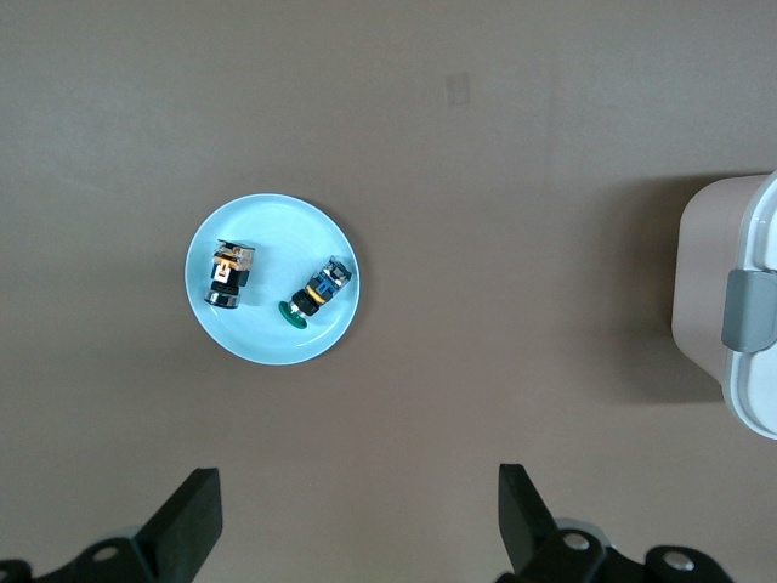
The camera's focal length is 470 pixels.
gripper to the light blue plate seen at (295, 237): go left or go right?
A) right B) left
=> B) left
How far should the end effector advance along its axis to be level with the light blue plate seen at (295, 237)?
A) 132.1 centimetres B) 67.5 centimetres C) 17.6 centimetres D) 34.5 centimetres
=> D) 34.5 centimetres
